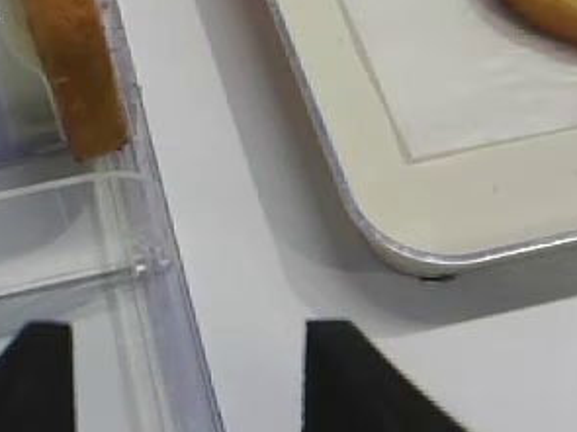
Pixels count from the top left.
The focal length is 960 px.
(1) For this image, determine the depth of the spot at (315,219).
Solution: Around 35.8 cm.
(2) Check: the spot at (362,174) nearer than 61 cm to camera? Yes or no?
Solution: Yes.
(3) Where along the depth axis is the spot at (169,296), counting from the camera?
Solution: Around 33.6 cm.
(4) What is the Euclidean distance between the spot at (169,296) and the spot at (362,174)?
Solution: Around 8.2 cm.
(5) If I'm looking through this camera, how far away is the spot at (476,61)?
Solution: Around 39.3 cm.
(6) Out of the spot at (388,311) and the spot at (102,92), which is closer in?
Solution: The spot at (102,92).
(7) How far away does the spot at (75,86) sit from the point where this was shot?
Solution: Around 28.4 cm.
